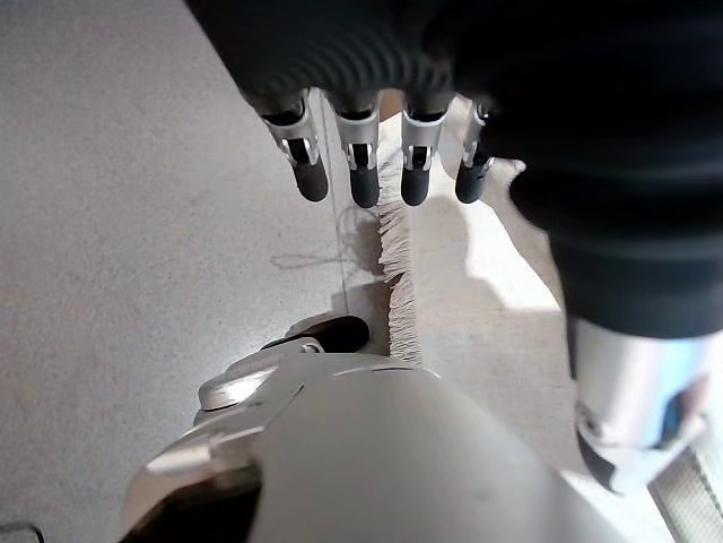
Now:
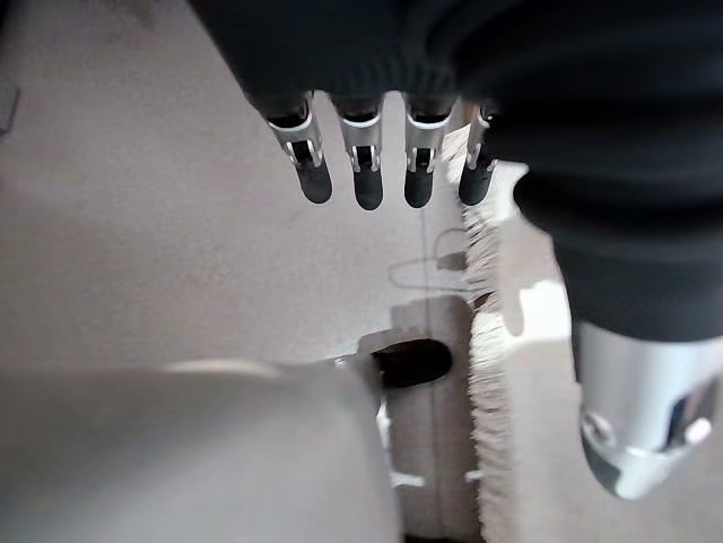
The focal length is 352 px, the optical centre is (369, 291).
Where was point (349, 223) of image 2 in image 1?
[259, 209]
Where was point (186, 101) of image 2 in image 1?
[43, 65]
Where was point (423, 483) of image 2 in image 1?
hidden
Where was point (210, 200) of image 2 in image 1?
[88, 184]
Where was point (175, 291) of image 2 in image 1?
[55, 291]
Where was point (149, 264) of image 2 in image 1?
[15, 262]
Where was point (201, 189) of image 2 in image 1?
[74, 171]
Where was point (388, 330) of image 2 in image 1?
[307, 314]
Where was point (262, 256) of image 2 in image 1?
[161, 246]
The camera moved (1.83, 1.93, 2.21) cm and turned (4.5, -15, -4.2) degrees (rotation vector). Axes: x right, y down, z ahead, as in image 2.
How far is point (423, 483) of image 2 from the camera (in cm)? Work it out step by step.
Match in image 1: hidden, so can't triangulate
Depth ≈ 56.0 cm
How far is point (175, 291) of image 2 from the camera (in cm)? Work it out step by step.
Match in image 1: (55, 291)
Lens distortion: small
Corrected for the turn = (55, 291) rotated by (-4.5, 15, 4.2) degrees = (191, 300)
Parallax in x = 191 - 175 = 16 px
Pixels from centre = 191 - 369 = -178 px
Depth = (focal length · move right - pixels from centre · move ahead) / parallax = (352 · 1.83 - (-178) · 2.21) / 16 = (644.16 - (-393.38)) / 16 = 1037.54 / 16 = 64.8 cm
